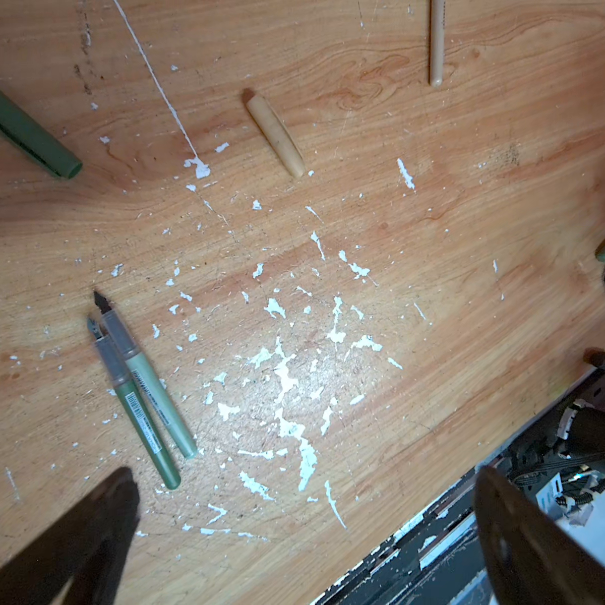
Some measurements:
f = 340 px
- Could you work out how far sideways the hand needs to shift to line up with the tan pen at 436,59? Reply in plain English.
- For the tan pen at 436,59: 4.7in right.
- How much up-down offset separates the tan pen at 436,59 from the TCP's approach line in the tool frame? Reply in plain English.
- That's 4.9in up, gripper frame.
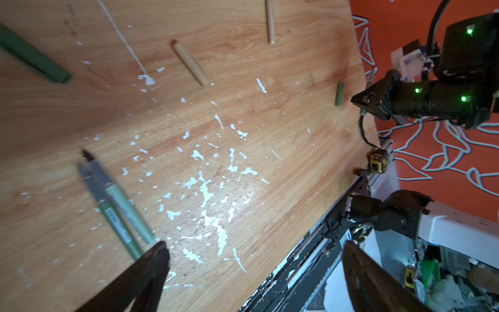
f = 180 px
- Could you work out how far sideways the hand needs to shift to line up with the tan pen at 271,13? Reply in plain English.
- For the tan pen at 271,13: 1.3in right.
- How much up-down offset separates the tan pen at 271,13 from the TCP's approach line in the tool frame? Reply in plain English.
- That's 6.0in up, gripper frame.
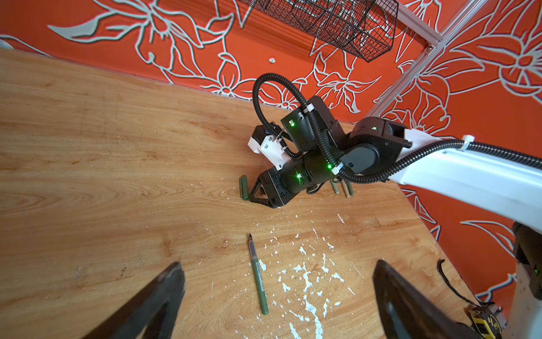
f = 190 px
- Could you work out how far sideways the hand needs to shift to line up with the dark green pen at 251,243? Reply in plain English.
- For the dark green pen: 1.7in left.
